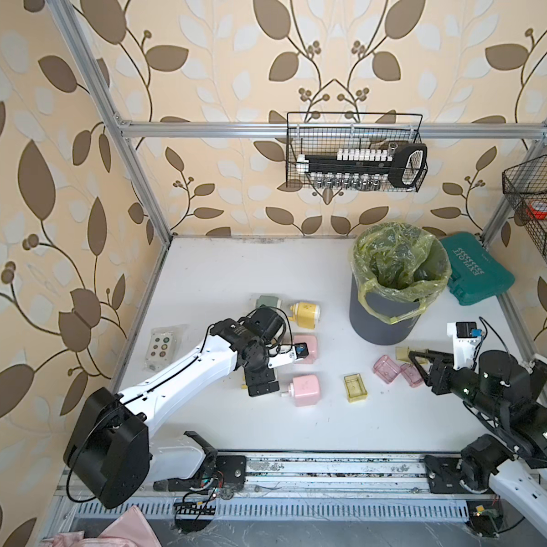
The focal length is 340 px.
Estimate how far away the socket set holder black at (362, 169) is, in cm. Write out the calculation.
Endpoints: (361, 148), (363, 190)
True size ~ 11.3 cm
Size in the image = sqrt((363 - 361)**2 + (190 - 148)**2) = 42 px
Distance from the camera = focal length * true size / size in the image = 340 * 11.3 / 42 = 91.5 cm
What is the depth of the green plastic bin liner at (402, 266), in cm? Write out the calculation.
Endpoints: (384, 222), (420, 310)
True size ~ 24.0 cm
Size in the image = sqrt((420 - 384)**2 + (310 - 222)**2) = 95 px
Distance from the camera = focal length * true size / size in the image = 340 * 24.0 / 95 = 85.9 cm
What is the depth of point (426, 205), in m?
1.152
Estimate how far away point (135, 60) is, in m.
0.820
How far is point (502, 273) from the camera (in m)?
1.070
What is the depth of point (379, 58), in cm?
80.8
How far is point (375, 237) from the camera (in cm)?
85.9
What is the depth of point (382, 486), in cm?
74.3
